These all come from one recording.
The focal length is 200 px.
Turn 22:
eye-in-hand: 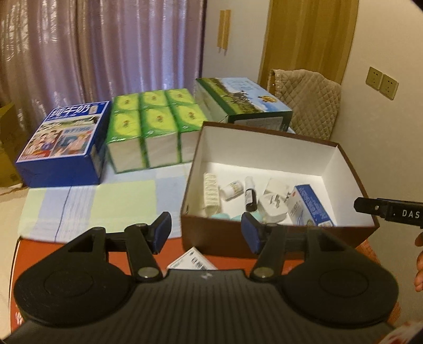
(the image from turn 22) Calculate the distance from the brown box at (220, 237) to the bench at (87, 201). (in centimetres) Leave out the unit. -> 30.0
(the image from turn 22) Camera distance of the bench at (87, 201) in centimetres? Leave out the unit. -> 37.3
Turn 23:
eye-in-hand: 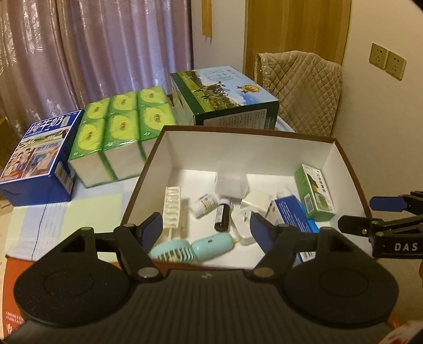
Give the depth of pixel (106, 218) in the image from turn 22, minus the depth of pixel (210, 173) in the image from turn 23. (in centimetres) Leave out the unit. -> -7.5
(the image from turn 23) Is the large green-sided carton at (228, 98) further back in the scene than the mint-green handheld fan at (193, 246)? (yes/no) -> yes
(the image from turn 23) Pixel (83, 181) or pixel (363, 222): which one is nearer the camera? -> pixel (363, 222)
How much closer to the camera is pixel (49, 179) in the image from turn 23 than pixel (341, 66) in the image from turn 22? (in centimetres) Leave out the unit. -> 37.9
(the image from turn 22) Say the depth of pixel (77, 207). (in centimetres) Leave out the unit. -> 35.6
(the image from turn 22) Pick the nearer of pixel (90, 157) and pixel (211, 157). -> pixel (90, 157)
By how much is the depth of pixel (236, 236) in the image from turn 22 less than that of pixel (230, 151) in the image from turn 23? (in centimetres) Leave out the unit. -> 11.8
